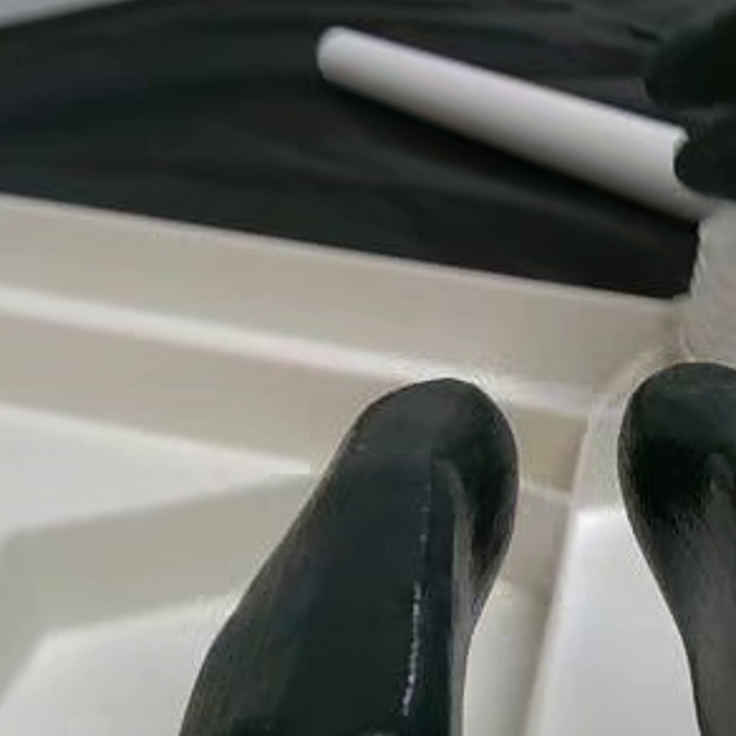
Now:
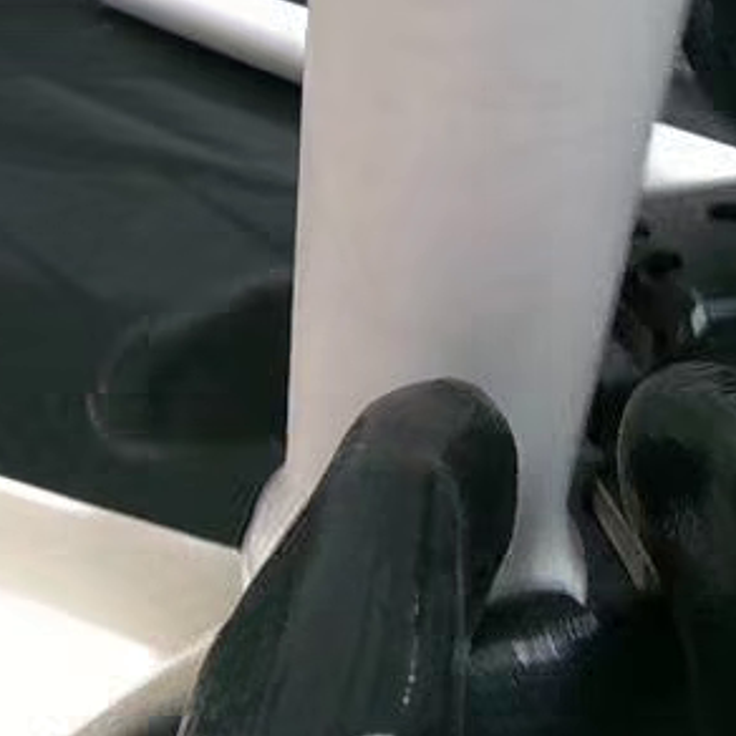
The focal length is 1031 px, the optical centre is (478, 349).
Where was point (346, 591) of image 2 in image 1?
on the gripper
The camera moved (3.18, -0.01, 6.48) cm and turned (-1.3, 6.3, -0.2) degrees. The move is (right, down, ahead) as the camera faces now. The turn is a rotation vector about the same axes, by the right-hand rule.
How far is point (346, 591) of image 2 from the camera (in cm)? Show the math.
In image 1: it moves with the camera, so can't triangulate
Depth ≈ 6.5 cm
